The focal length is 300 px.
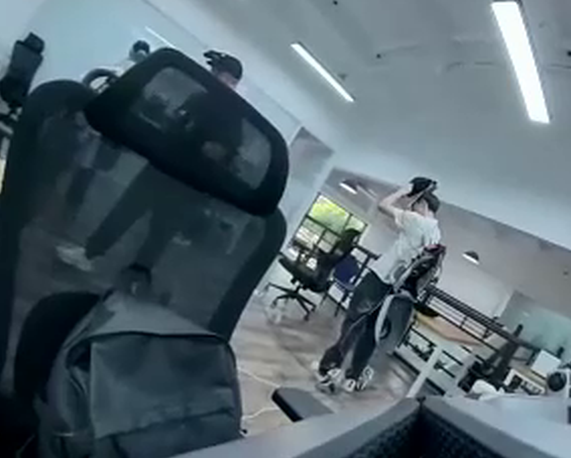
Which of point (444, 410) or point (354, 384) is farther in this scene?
point (354, 384)

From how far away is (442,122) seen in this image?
3.978 metres

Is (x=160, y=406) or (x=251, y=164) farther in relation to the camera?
(x=251, y=164)

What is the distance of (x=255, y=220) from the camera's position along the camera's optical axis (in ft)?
2.255

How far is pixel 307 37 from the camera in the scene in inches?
174.86

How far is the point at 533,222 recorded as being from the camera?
260.8 cm

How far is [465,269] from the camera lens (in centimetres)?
438.6

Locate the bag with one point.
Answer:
(144, 388)

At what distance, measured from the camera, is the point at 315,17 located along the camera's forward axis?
4263mm

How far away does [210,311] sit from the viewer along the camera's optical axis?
65.2 cm

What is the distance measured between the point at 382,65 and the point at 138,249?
15.962 feet

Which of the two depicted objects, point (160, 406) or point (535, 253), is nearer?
point (160, 406)

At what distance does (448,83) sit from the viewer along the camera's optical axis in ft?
11.596

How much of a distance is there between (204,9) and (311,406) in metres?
5.314

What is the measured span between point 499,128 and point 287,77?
3.489 m

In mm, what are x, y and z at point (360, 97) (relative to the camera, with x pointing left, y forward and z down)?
(-1142, 4953, -2258)

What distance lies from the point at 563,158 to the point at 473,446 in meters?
3.956

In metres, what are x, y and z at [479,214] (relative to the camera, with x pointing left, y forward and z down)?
(-2.310, 3.193, -0.209)
